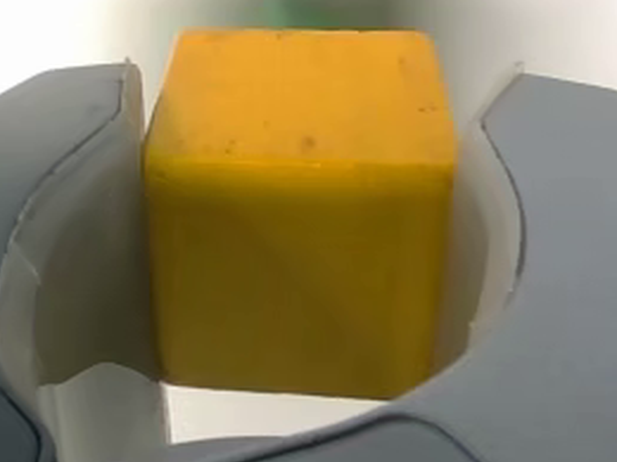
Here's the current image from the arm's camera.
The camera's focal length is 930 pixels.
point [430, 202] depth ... 0.111m
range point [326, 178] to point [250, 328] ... 0.024m
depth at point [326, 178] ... 0.110m
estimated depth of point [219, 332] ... 0.122m
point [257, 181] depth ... 0.111m
